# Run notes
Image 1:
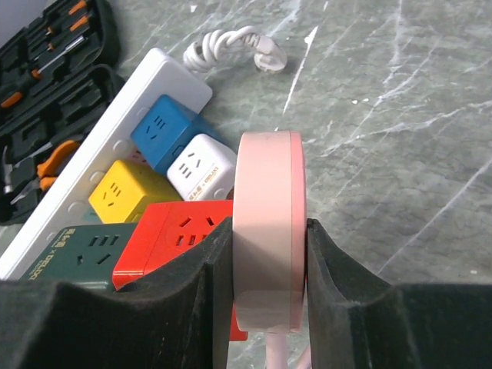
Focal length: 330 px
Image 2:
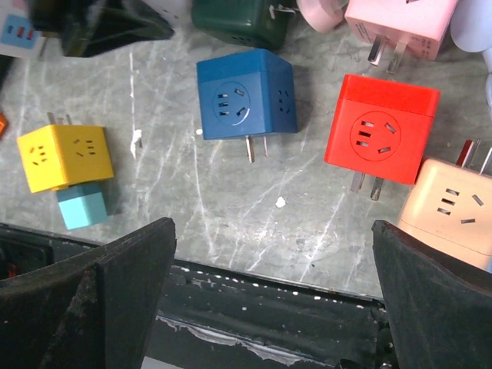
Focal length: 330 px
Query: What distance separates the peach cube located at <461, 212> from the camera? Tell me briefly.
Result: 20.1 cm from the camera.
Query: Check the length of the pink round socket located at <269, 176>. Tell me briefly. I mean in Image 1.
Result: Best guess, 8.6 cm.
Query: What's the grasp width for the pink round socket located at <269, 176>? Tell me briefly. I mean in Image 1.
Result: Around 2.7 cm, I'd say.
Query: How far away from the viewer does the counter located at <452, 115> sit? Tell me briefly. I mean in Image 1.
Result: Roughly 28.7 cm.
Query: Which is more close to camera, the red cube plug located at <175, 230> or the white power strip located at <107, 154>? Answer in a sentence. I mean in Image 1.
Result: The red cube plug is nearer.
